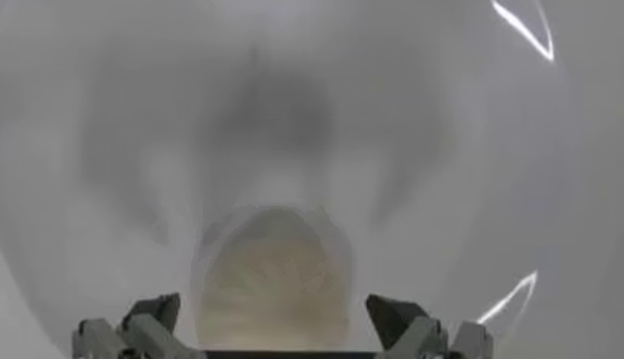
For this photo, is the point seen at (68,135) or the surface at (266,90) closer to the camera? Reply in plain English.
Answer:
For the point seen at (68,135) versus the surface at (266,90), closer to the camera is the point seen at (68,135).
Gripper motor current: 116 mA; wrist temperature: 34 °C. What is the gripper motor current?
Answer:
The gripper motor current is 116 mA.
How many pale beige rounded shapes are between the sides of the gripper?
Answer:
Just one.
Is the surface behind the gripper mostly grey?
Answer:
Yes, the surface is mostly grey.
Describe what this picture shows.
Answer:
A dark gripper reaches in from the bottom edge over a shiny grey surface, with a pale, rounded, yellowish-beige shape between its two sides.
